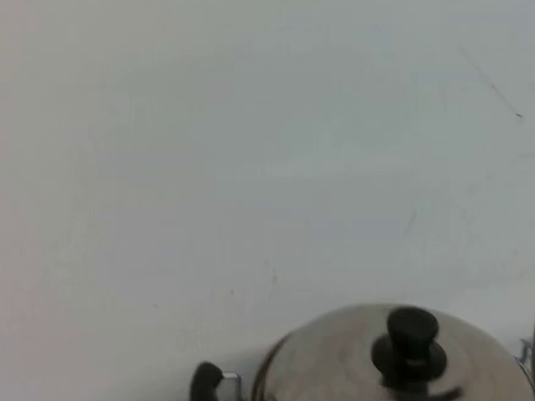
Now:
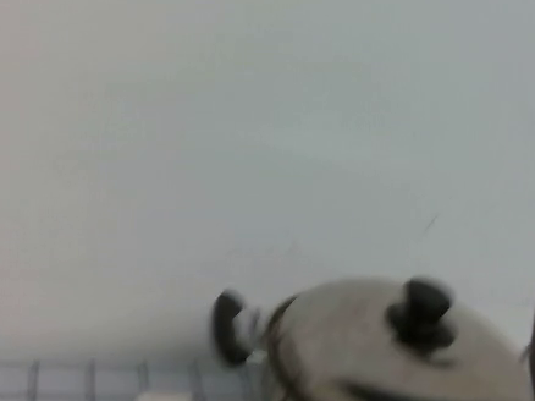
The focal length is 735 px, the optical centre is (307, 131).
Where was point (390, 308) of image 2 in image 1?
[375, 347]
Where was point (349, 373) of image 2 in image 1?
out of view
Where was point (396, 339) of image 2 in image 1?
[383, 383]
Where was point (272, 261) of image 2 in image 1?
[251, 301]
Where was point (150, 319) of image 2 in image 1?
[137, 388]
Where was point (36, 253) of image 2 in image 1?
[0, 352]
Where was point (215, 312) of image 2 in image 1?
[193, 390]
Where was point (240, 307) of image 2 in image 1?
[219, 376]
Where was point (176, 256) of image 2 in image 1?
[149, 320]
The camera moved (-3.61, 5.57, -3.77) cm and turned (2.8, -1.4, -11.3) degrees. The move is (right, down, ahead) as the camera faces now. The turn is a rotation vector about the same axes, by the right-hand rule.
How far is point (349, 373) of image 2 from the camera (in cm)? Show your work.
Match in image 1: out of view, so can't triangulate
Depth by eye: about 51.8 cm
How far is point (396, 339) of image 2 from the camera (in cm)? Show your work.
Match in image 1: (383, 383)
Lens distortion: small
Without the rotation = (383, 383) rotated by (-2.8, 1.4, 11.3) degrees = (347, 436)
Parallax in y = 436 - 339 = 97 px
Pixels from centre = 436 - 131 = 305 px
Depth = (focal length * move down - pixels from centre * move ahead) / parallax = (735 * 5.57 - 305 * (-3.77)) / 97 = (4093.95 - (-1149.85)) / 97 = 5243.8 / 97 = 54.1 cm
